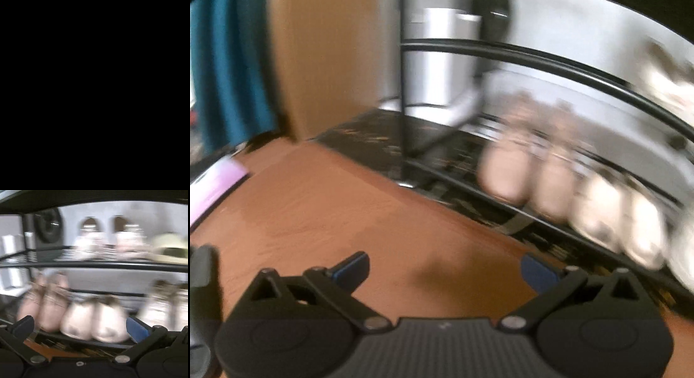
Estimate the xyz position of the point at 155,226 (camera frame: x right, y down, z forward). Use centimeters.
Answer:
(68.0, -62.0, 139.5)

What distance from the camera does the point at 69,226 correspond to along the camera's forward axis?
1.631 meters

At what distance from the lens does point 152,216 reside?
1.365 m

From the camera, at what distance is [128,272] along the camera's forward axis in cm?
98.5

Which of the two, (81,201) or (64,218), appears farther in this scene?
(64,218)

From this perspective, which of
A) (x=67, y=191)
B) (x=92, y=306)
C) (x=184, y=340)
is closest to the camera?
(x=184, y=340)

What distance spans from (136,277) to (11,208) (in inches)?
31.15

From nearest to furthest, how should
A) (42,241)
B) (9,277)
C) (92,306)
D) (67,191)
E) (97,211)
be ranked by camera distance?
1. (67,191)
2. (92,306)
3. (9,277)
4. (42,241)
5. (97,211)

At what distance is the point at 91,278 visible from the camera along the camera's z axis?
3.011 feet

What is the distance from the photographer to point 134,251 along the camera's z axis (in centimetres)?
25.0

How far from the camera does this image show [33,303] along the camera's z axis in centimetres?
43.2

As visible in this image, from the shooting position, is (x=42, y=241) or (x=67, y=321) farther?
(x=42, y=241)

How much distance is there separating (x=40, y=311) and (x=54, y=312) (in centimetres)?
4.7

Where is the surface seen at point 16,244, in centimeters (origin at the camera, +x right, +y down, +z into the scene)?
(-45.3, -23.5, 74.7)

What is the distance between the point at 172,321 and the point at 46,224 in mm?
1447

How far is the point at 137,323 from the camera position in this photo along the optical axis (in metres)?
0.107

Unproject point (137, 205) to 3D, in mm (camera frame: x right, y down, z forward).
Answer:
(495, -851, 1370)

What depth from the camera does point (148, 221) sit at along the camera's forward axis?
1.400 metres

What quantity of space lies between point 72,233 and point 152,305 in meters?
1.517

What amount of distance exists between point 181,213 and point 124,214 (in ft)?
2.186

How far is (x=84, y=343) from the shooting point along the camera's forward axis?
0.335 m

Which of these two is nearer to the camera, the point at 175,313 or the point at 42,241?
the point at 175,313

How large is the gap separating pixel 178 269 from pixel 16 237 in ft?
2.738
